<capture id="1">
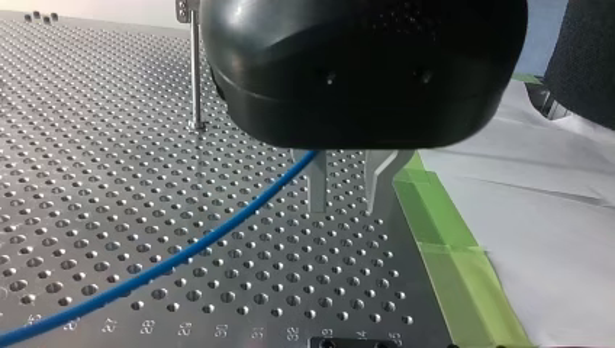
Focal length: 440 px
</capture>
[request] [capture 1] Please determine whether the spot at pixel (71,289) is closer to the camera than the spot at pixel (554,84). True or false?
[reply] true
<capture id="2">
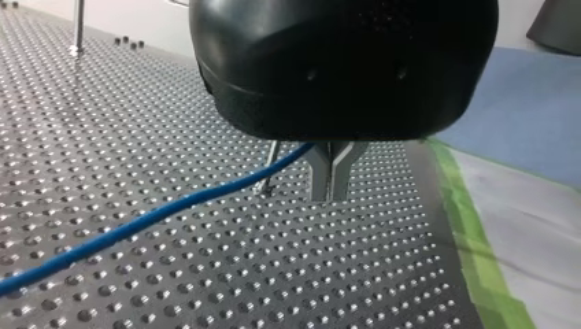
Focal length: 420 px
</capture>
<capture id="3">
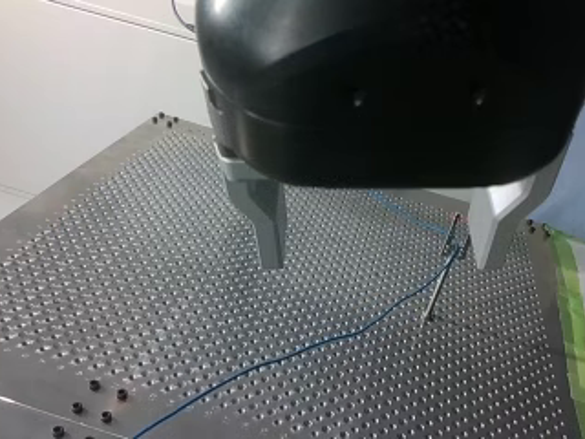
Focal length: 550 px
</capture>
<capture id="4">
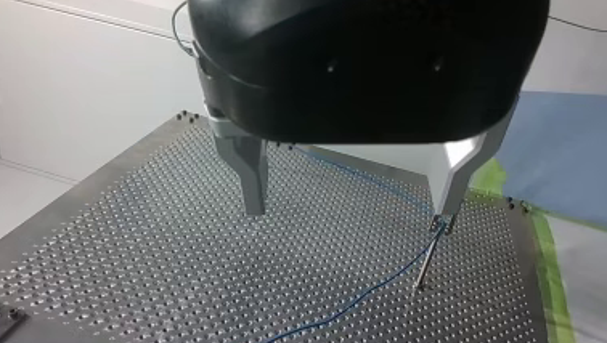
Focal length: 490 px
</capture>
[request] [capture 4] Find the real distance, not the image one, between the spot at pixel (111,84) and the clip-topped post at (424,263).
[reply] 139.4 cm
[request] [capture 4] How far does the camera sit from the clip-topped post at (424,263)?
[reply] 73.8 cm
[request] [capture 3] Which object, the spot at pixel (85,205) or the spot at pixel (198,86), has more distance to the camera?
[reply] the spot at pixel (198,86)
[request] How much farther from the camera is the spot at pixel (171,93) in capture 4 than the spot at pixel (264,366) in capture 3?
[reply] 107.0 cm
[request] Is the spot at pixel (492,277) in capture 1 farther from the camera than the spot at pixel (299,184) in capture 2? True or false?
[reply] false
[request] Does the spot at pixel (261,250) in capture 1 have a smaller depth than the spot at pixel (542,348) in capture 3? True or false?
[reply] true
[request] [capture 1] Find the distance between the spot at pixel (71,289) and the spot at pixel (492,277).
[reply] 27.4 cm
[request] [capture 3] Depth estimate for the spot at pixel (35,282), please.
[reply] 69.1 cm
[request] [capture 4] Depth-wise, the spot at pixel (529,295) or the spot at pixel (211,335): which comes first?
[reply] the spot at pixel (211,335)
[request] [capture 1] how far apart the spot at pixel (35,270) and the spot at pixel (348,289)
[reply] 19.2 cm
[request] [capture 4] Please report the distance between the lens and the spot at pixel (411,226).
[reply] 90.5 cm
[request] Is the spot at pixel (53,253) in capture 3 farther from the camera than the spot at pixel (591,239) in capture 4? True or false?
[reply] false
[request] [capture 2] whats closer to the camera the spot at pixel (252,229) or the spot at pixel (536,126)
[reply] the spot at pixel (252,229)
